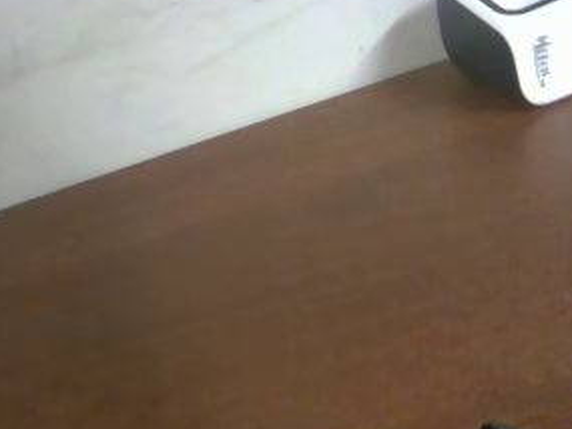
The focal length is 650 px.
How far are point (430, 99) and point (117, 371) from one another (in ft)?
1.15

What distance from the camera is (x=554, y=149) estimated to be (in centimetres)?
46.2

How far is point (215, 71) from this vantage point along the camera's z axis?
60.2 centimetres

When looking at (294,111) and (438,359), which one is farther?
(294,111)

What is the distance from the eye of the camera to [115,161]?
0.63 metres

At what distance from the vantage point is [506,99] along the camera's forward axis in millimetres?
539

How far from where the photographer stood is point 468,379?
12.36 inches

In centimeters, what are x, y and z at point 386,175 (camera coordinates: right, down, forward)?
(6.8, -2.8, 48.9)

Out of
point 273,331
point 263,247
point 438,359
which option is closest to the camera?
point 438,359

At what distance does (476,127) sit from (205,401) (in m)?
0.30

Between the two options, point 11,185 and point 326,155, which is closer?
point 326,155

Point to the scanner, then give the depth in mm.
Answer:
(536, 19), 491 mm

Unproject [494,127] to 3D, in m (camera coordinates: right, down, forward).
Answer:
(0.146, -0.062, 0.508)

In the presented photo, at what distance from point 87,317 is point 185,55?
274 mm

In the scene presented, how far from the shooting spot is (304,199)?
1.599 ft

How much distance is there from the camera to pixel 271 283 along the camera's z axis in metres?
0.41

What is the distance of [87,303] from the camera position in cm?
43.9

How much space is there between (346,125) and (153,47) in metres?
0.18
